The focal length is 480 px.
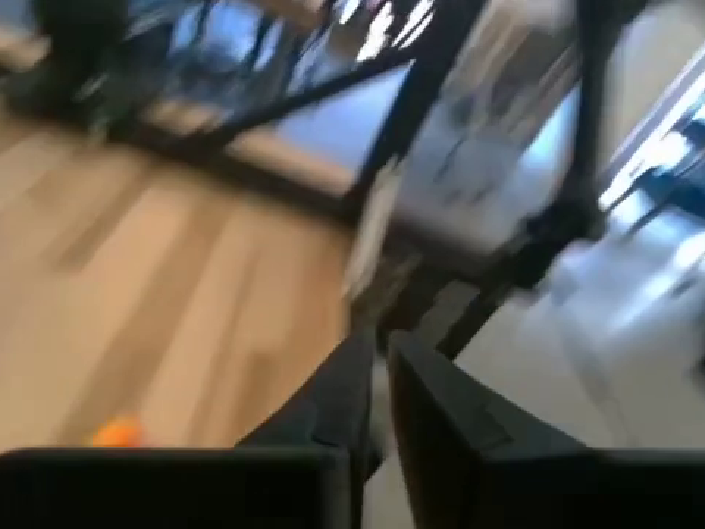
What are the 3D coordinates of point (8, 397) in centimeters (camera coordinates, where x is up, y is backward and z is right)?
(-8.3, -28.9, -21.6)

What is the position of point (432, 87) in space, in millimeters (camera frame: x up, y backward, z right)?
(181, -490, 82)

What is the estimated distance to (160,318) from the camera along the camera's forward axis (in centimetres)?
38.7

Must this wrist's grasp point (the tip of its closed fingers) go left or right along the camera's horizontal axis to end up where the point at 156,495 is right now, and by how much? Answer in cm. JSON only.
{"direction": "left", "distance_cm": 2.2}

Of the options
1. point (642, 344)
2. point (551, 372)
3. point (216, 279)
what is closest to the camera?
point (216, 279)

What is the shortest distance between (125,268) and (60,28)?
260 mm

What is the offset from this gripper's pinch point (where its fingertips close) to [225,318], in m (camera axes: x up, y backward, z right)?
(-0.027, -0.307, -0.120)

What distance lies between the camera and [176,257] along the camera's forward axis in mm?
450

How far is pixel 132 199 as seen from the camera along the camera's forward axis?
1.608 feet

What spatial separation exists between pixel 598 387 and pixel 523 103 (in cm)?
168.6

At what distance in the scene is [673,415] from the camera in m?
2.171

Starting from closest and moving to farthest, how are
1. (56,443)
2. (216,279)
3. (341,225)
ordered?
(56,443)
(216,279)
(341,225)

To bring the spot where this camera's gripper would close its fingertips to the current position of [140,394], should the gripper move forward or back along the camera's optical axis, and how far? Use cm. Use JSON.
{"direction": "forward", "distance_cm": 21.9}

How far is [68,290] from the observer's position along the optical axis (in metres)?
0.369

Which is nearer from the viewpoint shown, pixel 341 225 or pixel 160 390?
pixel 160 390

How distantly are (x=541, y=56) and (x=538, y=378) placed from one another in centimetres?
184.1

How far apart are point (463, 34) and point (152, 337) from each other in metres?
0.394

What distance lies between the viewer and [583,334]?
2452 millimetres

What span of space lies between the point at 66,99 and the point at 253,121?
0.212 meters

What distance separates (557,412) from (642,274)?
2.173 meters

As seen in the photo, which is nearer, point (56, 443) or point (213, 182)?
point (56, 443)

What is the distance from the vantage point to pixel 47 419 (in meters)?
0.289

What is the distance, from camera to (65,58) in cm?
49.2

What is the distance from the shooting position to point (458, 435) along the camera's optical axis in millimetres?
62

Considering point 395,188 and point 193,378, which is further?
point 395,188

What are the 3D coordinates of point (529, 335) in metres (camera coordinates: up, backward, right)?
(-0.333, -2.231, 0.824)

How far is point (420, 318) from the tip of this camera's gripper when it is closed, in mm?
559
